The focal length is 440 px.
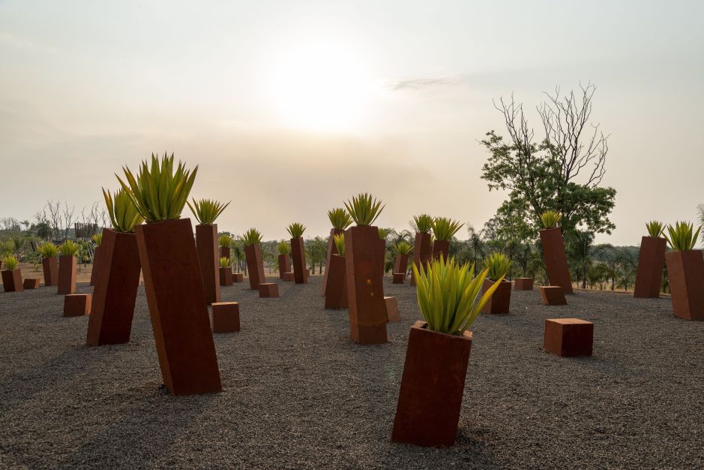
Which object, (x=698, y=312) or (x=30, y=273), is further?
(x=30, y=273)

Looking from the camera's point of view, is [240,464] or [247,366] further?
[247,366]

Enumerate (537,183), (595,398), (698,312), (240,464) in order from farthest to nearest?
1. (537,183)
2. (698,312)
3. (595,398)
4. (240,464)

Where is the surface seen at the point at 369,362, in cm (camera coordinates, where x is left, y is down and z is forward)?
(-24, 174, 606)

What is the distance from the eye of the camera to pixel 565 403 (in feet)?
14.7

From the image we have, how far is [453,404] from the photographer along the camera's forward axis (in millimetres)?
3484

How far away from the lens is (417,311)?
1072cm

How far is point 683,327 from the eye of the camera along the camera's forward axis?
28.6 feet

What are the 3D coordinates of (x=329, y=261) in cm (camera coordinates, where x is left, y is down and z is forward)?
(63, 75, 1237)

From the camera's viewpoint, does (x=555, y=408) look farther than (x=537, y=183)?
No

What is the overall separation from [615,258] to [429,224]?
2202 centimetres

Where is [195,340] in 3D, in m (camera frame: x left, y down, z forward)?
(1.65, 1.11, 4.65)

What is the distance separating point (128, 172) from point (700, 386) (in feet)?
22.9

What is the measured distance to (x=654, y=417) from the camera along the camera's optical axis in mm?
4160

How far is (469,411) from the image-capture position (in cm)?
424

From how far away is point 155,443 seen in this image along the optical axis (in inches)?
139

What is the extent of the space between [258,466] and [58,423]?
2.13 meters

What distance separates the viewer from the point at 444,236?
617 inches

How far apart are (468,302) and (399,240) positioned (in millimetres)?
26931

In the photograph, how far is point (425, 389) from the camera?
348 centimetres

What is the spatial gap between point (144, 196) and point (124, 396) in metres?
2.13

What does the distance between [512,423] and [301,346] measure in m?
3.77

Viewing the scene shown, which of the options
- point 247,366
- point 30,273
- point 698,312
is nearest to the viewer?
point 247,366
